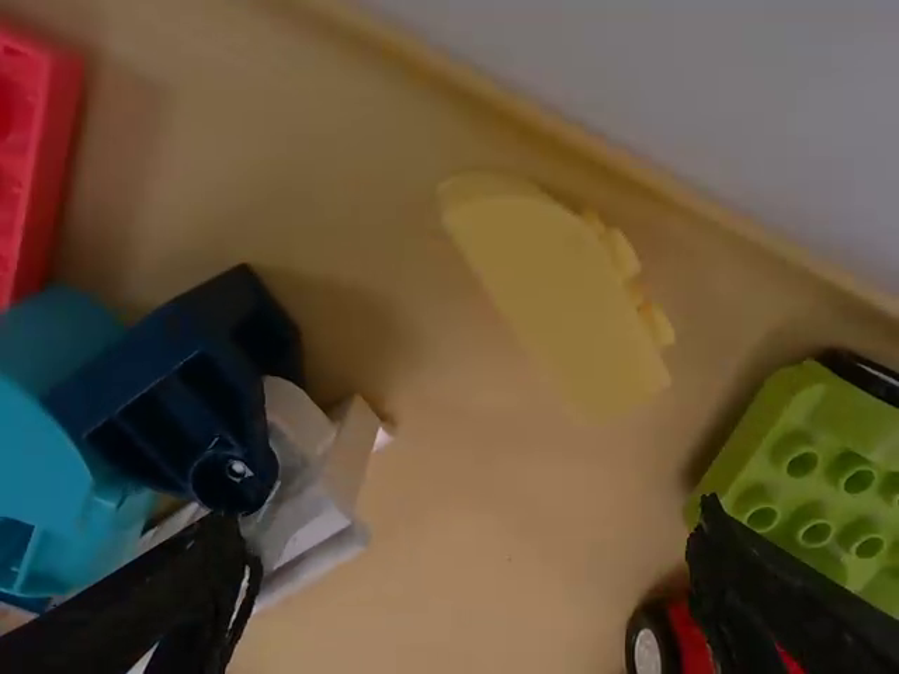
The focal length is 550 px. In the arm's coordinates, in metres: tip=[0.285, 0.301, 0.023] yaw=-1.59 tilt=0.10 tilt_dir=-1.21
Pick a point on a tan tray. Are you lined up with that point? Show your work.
Tan tray: pixel (260, 132)
Spot straight below the gripper: (446, 405)
Gap right in the picture: about -0.036 m
Gap up in the picture: about 0.064 m
Picture right, in the arm's axes = (cos(yaw), sin(yaw)) = (cos(-1.59), sin(-1.59)) = (-0.019, -1.000)
Picture up, in the arm's axes = (-sin(yaw), cos(yaw)) = (1.000, -0.019)
Move = gap right * picture right + gap up * picture up = -0.036 * (-0.019, -1.000) + 0.064 * (1.000, -0.019) = (0.065, 0.035) m
Target = tip + move = (0.285, 0.301) + (0.065, 0.035) = (0.350, 0.336) m
Length of the move = sqrt(0.065^2 + 0.035^2) = 0.074 m
Lined up (within 0.02 m)? 0.074 >= 0.02, so no
